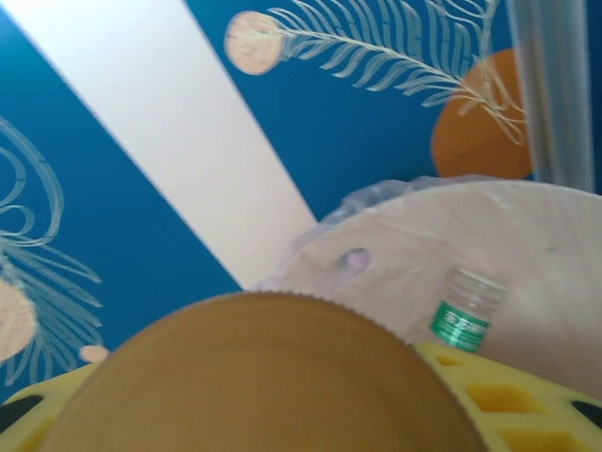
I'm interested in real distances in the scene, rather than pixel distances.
Input: How much distance lies between the spot at pixel column 25, row 14 and the spot at pixel column 76, row 213, point to point? Roughly is fine.
Output: 18cm.
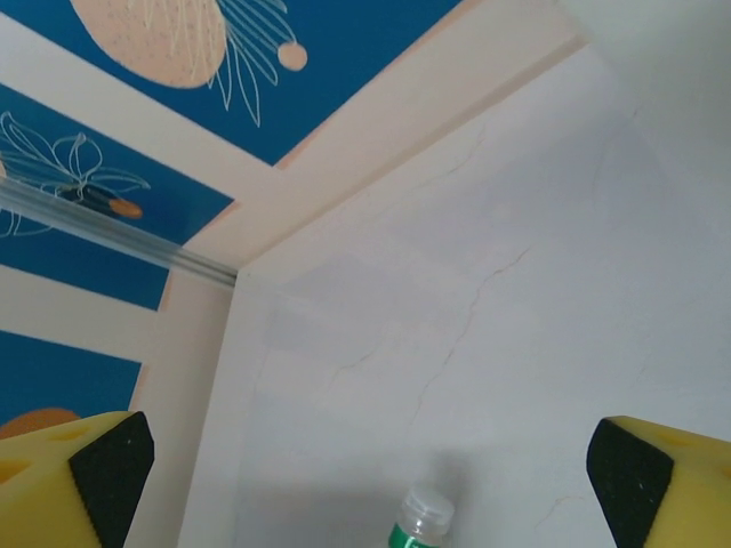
Input: How much distance lies between the spot at pixel column 440, row 513 and the spot at pixel column 378, row 146, point to point? Roughly is fine.
Output: 47cm.
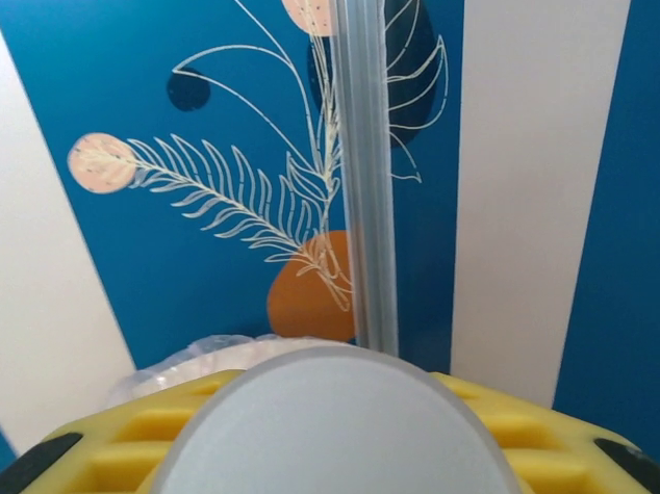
Input: How much distance lies between the spot at pixel column 595, row 23 and the spot at pixel column 422, row 26, point to point? Roughly is fine.
Output: 14cm.
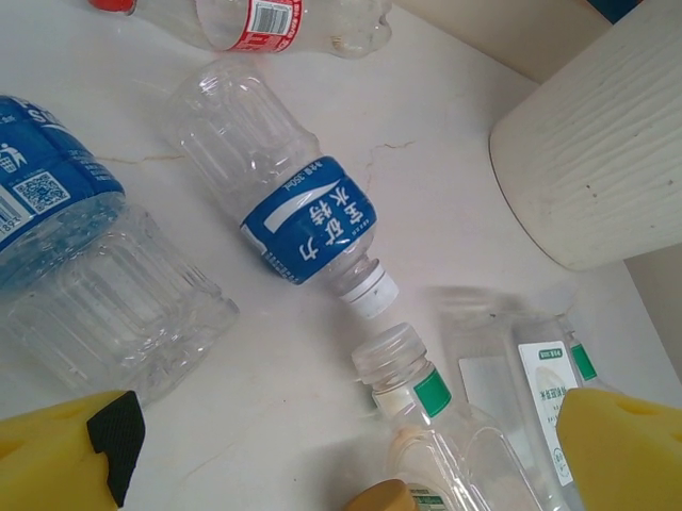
Input: How much distance lies between the spot at pixel column 70, row 355 and the spot at pixel column 374, row 84, point to point? Roughly is fine.
Output: 35cm.
